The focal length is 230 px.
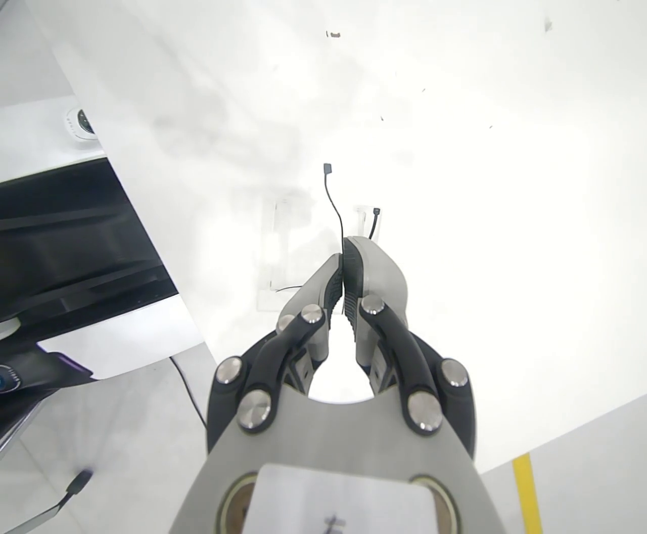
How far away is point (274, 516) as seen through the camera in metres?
0.042

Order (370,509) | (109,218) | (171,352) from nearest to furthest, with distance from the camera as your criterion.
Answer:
1. (370,509)
2. (109,218)
3. (171,352)

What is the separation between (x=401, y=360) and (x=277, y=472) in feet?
0.133

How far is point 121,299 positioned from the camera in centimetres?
54.5

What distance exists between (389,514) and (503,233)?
0.272 meters

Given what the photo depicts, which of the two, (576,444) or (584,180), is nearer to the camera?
(584,180)

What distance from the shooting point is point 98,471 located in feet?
3.040

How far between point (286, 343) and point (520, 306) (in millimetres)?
295

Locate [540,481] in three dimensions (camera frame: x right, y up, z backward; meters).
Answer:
(1.080, -1.270, -1.224)

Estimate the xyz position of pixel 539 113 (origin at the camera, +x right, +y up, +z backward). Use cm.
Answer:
(20.0, 13.8, -22.9)

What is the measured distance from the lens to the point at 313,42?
0.196m

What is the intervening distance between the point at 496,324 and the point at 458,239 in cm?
11.4

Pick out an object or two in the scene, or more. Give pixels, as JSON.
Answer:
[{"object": "thin black zip tie", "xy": [327, 169]}]

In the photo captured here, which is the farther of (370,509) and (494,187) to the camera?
(494,187)

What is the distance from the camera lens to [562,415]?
0.295 meters

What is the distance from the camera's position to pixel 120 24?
17.6cm

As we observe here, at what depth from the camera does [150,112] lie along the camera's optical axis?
189mm

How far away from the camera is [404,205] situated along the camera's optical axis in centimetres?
22.9
